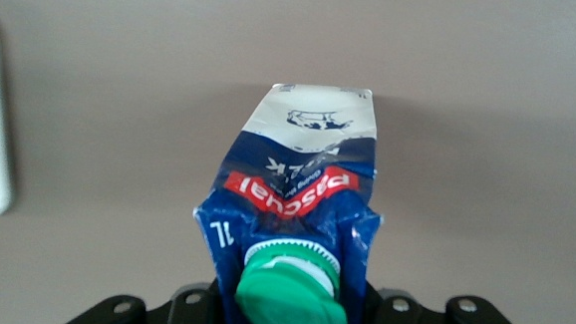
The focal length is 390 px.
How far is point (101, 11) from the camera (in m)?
0.35
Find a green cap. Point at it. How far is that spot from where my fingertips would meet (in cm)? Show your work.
Where the fingertips would meet: pixel (295, 269), depth: about 16.4 cm
Green cap: pixel (288, 289), depth: about 11.9 cm
Forward = object depth - fingertip depth = 11.9 - 16.4 = -4.5 cm
Right of the fingertips: about 0.1 cm
Down from the fingertips: about -1.0 cm
Straight-line distance = sqrt(forward^2 + right^2 + down^2) = sqrt((-4.5)^2 + 0.1^2 + (-1.0)^2) = 4.6 cm
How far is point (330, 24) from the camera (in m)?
0.35
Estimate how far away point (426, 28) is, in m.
0.35
